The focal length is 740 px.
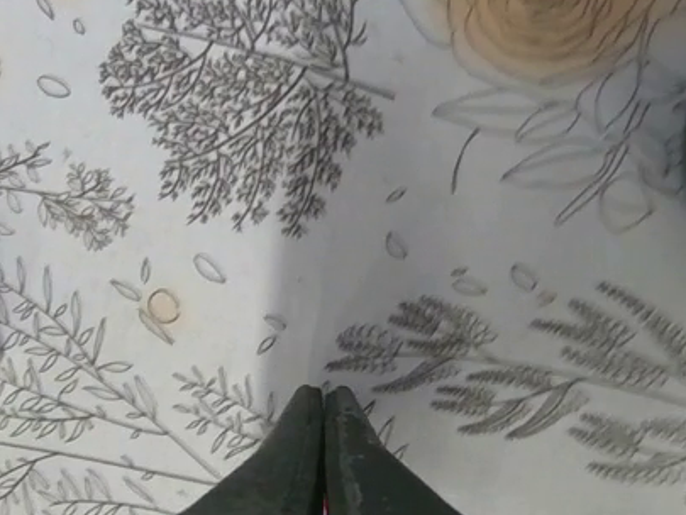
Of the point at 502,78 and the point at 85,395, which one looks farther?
the point at 85,395

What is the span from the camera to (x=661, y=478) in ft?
0.446

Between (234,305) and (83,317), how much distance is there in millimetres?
37

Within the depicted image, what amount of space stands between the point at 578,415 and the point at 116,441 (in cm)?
10.2

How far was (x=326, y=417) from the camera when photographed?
12.1cm

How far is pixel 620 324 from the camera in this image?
0.440 feet

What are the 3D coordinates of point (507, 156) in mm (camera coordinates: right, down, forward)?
(30, -18, 135)

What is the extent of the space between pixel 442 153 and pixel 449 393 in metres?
0.047

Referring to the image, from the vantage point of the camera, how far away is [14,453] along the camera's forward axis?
17.5 cm

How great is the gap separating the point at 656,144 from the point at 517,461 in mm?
64

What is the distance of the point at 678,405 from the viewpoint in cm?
13.3

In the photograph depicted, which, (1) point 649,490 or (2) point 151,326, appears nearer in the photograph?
(1) point 649,490

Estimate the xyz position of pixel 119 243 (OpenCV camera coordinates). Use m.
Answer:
(-0.049, -0.003, 0.159)

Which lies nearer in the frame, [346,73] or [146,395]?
[346,73]

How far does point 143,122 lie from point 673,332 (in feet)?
0.364

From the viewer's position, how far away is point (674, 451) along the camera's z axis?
13.5 cm

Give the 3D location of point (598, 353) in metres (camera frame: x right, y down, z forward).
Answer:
(0.047, 0.018, 0.136)

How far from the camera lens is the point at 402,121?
0.457ft

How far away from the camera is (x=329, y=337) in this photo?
5.87 inches

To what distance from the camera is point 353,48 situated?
0.458 feet
